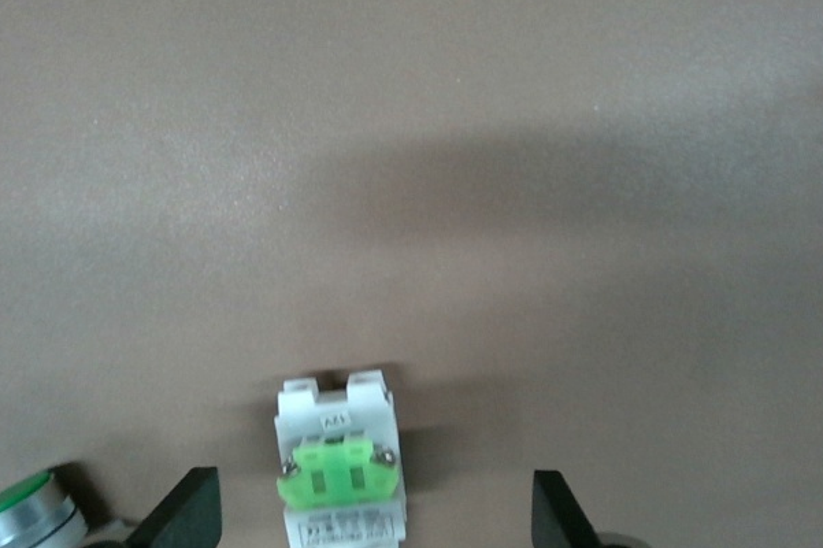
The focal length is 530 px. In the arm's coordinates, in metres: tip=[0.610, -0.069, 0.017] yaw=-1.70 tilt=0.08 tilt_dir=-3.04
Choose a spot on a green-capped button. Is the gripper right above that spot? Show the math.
Green-capped button: at (17, 492)
Spot straight below the gripper: (376, 499)
Offset right in the image ≈ -0.117 m
Offset up in the image ≈ 0.000 m
Image right, in the arm's axes = (cos(yaw), sin(yaw)) = (cos(-1.70), sin(-1.70)) = (-0.129, -0.992)
Image up, in the arm's axes = (-sin(yaw), cos(yaw)) = (0.992, -0.129)
Move = offset right × image right + offset up × image up = -0.117 × (-0.129, -0.992) + 0.000 × (0.992, -0.129) = (0.015, 0.116) m
Target = tip + move = (0.610, -0.069) + (0.015, 0.116) = (0.625, 0.047) m
Distance to move = √(0.015² + 0.116²) = 0.117 m
Lined up (within 0.02 m)? 0.117 ≥ 0.02, so no
